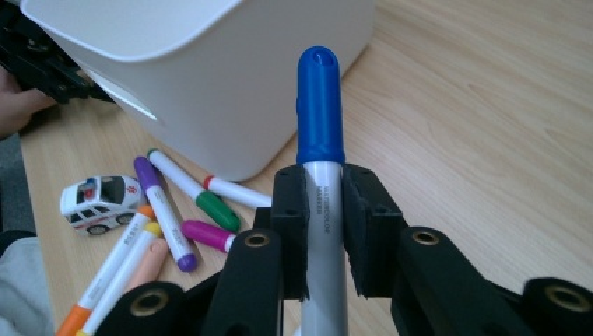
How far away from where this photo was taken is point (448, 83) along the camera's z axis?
29.6 cm

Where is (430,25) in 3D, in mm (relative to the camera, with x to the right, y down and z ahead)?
(152, -162, 343)

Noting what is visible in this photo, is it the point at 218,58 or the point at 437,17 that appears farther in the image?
the point at 437,17

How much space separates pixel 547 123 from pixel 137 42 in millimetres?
380

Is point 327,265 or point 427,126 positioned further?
point 427,126

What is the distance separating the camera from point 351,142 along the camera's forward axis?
28.1 centimetres

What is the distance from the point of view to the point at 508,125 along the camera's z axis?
26.0cm

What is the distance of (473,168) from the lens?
0.24 m

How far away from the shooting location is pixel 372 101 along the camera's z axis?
30.1 cm

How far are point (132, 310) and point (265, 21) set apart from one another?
0.17 m

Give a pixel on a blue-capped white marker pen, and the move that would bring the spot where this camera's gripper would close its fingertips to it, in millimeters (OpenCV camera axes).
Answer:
(320, 132), offset (-1, -18, -15)

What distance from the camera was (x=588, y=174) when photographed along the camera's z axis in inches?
8.92

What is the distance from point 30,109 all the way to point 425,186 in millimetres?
427

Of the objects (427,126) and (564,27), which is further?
(564,27)

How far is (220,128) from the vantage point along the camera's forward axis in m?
0.21

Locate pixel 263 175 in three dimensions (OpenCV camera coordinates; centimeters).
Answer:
(-3.0, 0.7, 27.8)

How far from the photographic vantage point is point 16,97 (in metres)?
0.34

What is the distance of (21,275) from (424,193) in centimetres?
40.7
